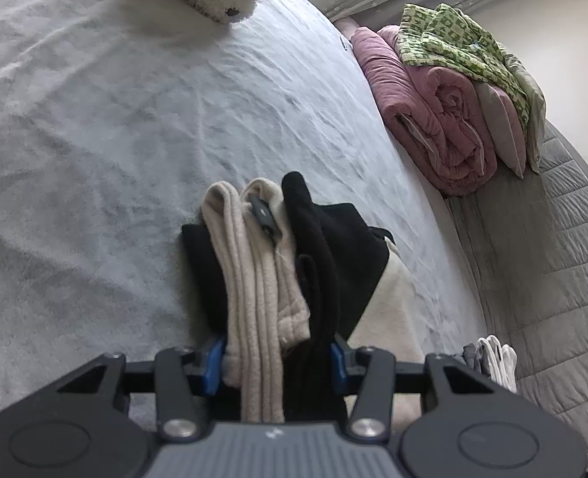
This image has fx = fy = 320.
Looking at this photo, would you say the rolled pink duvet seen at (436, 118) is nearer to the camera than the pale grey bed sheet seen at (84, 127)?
no

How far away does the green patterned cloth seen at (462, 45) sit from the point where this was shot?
0.842 m

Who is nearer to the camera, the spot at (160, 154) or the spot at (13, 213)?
the spot at (13, 213)

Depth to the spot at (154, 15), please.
0.226 m

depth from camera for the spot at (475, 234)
0.970 m

